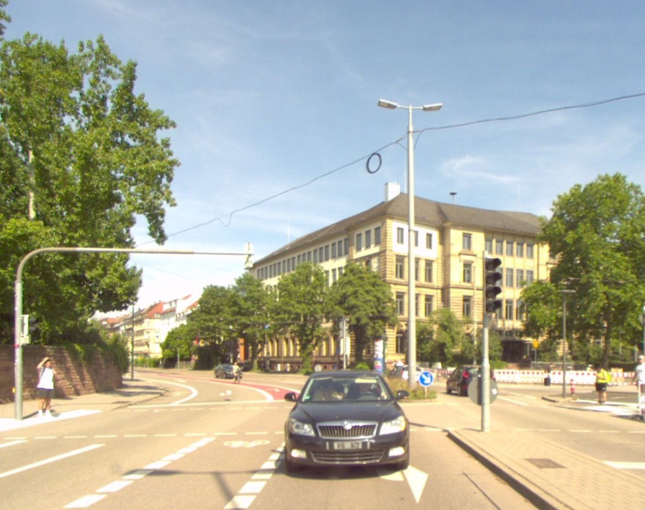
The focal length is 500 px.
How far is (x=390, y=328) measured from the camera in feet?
197

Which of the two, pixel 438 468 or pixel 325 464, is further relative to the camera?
pixel 438 468

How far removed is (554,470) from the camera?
20.4ft

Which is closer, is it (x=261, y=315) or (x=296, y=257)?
(x=261, y=315)

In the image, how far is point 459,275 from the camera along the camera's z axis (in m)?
64.7

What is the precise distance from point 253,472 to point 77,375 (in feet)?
67.7

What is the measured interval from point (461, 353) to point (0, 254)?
44.9m

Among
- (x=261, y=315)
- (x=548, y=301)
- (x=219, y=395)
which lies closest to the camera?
(x=219, y=395)

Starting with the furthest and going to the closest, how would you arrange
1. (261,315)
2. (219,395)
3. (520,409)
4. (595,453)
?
(261,315), (219,395), (520,409), (595,453)

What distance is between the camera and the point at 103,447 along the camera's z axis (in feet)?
33.9

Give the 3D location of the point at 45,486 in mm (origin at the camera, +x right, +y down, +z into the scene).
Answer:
(-4000, 3333, 6989)

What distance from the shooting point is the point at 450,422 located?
1280 cm

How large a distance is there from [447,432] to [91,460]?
7.45 meters

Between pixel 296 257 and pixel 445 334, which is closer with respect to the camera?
pixel 445 334

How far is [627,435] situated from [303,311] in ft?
173

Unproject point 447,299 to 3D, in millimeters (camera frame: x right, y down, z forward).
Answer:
(16437, 5825, 64428)

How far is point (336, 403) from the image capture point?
8.31 metres

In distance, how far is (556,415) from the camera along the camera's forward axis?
48.8 ft

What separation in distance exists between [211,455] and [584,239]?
48.3m

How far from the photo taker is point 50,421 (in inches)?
606

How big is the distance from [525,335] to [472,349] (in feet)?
31.6

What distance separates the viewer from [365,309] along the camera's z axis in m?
51.2

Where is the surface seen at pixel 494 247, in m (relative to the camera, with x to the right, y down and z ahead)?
(23.37, -0.87, 67.96)
